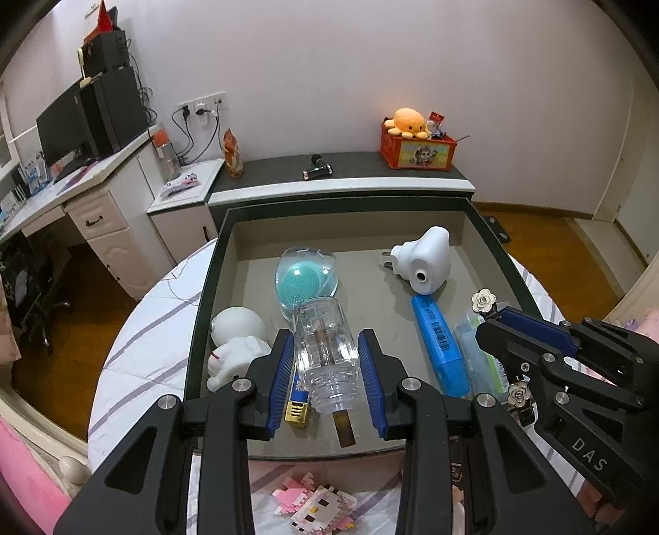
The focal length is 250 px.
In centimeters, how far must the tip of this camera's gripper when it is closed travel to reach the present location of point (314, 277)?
9.7

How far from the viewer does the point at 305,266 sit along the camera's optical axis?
0.744 feet

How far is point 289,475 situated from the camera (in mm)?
142

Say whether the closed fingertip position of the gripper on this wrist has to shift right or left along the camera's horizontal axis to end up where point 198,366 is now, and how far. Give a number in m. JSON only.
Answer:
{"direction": "left", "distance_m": 0.088}

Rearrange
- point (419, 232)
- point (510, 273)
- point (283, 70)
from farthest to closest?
point (283, 70) → point (419, 232) → point (510, 273)

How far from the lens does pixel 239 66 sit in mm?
809

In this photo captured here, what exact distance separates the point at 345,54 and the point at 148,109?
3.202 feet

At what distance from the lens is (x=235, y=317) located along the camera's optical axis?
7.12 inches

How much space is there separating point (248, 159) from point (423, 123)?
0.863 metres

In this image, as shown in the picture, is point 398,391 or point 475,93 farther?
point 475,93

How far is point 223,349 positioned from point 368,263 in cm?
17.6

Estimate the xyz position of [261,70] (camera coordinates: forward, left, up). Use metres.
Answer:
(0.844, 0.275, 0.891)

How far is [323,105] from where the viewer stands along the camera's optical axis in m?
1.013

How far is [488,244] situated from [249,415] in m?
0.269

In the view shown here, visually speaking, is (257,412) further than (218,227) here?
No

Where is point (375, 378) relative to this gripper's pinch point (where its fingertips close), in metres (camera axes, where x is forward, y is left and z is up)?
(-0.046, -0.019, -0.004)

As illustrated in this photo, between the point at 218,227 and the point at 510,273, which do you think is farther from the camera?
the point at 218,227

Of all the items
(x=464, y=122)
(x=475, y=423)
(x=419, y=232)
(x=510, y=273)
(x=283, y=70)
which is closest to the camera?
(x=475, y=423)

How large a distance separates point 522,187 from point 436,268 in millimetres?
1931

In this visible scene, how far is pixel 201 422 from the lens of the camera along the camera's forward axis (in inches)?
2.49

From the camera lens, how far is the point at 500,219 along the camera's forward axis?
147.3 cm

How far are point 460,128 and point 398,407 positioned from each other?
152.1cm

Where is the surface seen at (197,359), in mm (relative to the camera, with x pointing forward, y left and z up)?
(157, 90, -63)

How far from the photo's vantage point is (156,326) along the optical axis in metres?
0.226

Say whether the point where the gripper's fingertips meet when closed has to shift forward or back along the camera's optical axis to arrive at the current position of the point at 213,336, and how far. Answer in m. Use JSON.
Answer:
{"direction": "forward", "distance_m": 0.043}

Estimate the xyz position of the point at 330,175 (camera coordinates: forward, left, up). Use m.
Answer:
(1.015, -0.029, 0.400)

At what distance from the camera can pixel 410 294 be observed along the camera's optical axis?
244 millimetres
